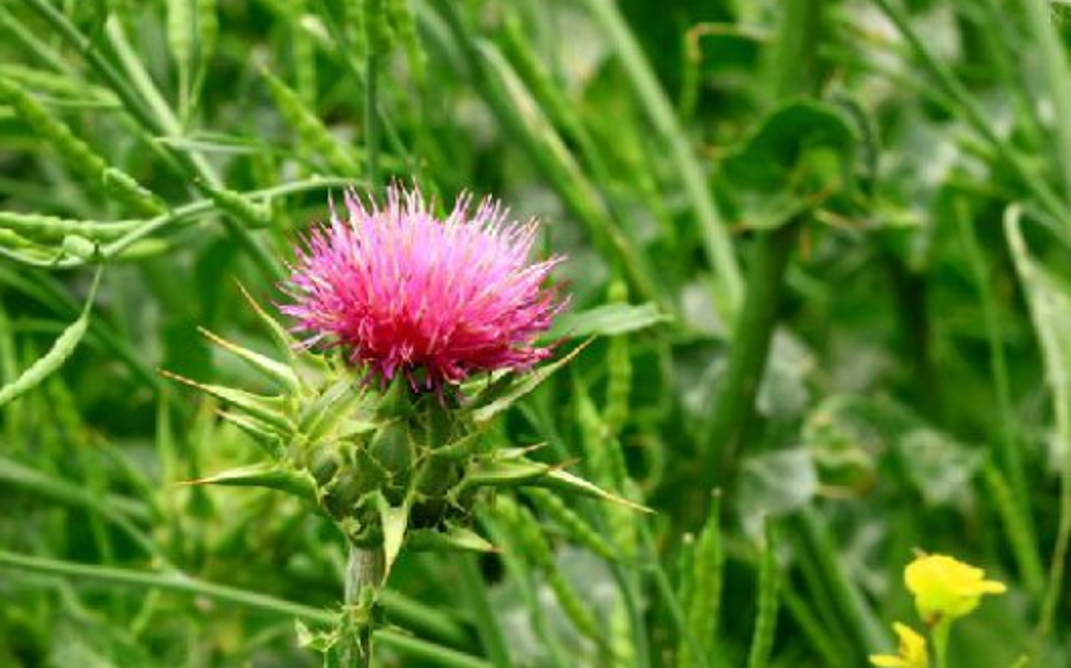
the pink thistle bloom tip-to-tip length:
1.7 inches
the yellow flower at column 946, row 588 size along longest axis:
0.6 inches
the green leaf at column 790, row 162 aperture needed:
1.1 inches
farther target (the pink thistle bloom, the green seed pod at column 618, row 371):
the green seed pod
